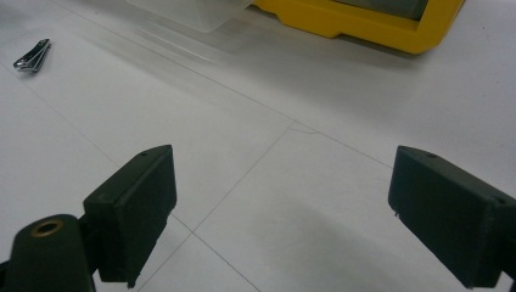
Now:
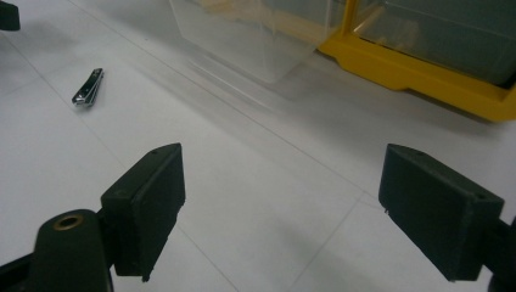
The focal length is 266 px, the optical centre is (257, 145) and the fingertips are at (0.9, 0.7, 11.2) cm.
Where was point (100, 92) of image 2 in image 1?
[47, 60]
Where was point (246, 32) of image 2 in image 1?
out of view
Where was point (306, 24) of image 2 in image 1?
out of view
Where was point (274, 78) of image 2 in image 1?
[209, 26]
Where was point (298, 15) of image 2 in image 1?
out of view
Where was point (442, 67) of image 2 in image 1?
[368, 9]
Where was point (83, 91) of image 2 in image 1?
[26, 57]
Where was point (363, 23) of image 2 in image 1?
out of view
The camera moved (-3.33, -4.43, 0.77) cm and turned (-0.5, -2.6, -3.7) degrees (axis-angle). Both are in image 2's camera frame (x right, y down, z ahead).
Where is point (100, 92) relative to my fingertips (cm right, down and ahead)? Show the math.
Same point in image 1: (47, 60)
Lens distortion: small
Corrected for the turn = (47, 60) rotated by (0.5, 2.6, 3.7) degrees = (71, 48)
Shift in y = 48 − 92 = -44 px
Pixels from centre = 48 − 145 = -97 px
Depth = (focal length × move down − pixels from centre × move ahead) ÷ shift = (266 × (-4.43) − (-97) × 0.77) ÷ (-44) = (-1178.38 − (-74.69)) ÷ (-44) = -1103.69 ÷ (-44) = 25.1 cm
Right of the camera = (x − centre x) × depth ÷ focal length = (100 − 257) × 25.1 ÷ 266 = -14.8 cm
Down from the camera = (y − centre y) × depth ÷ focal length = (92 − 145) × 25.1 ÷ 266 = -5.0 cm
Offset = (right, down, depth) − fingertips = (-14.8, -5.0, 25.1) − (0.9, 0.7, 11.2) = (-15.7, -5.7, 13.9) cm
If I closed now, would that point be between the fingertips? no
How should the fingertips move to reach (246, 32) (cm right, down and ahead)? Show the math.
Same point in image 1: out of view, so can't triangulate
Depth ≈ 17.8 cm
Right of the camera = (x − centre x) × depth ÷ focal length = (246 − 257) × 17.8 ÷ 266 = -0.7 cm
Down from the camera = (y − centre y) × depth ÷ focal length = (32 − 145) × 17.8 ÷ 266 = -7.6 cm
Offset = (right, down, depth) − fingertips = (-0.7, -7.6, 17.8) − (0.9, 0.7, 11.2) = (-1.6, -8.3, 6.6) cm
If I closed now, would that point be between the fingertips? no
